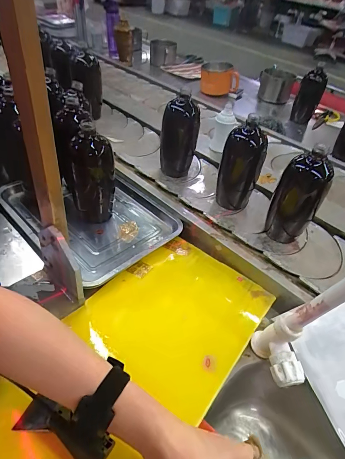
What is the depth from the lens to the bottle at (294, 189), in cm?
56.6
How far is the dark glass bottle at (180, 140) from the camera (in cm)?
70.5
